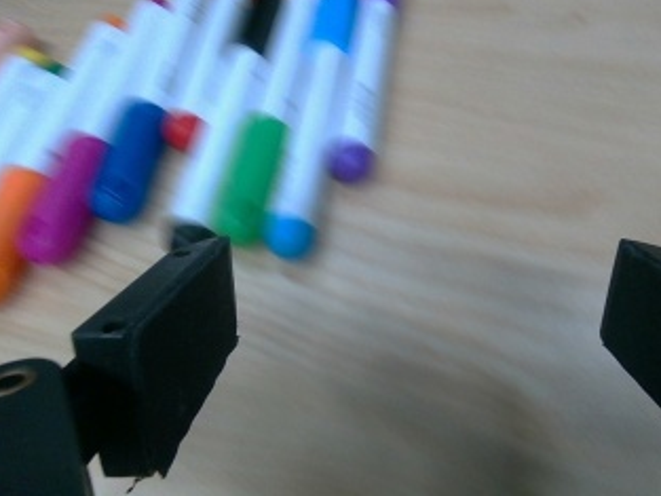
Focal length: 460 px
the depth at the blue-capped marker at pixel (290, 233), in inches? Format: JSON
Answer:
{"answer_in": 5.4}
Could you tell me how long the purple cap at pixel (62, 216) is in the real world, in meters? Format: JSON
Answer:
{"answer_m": 0.046}
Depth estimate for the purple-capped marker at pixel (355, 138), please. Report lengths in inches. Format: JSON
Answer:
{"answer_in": 6.1}
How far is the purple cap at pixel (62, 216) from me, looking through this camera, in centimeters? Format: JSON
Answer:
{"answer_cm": 14.5}
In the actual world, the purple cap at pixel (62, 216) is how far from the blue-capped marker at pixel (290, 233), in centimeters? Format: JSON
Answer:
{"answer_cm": 7.5}
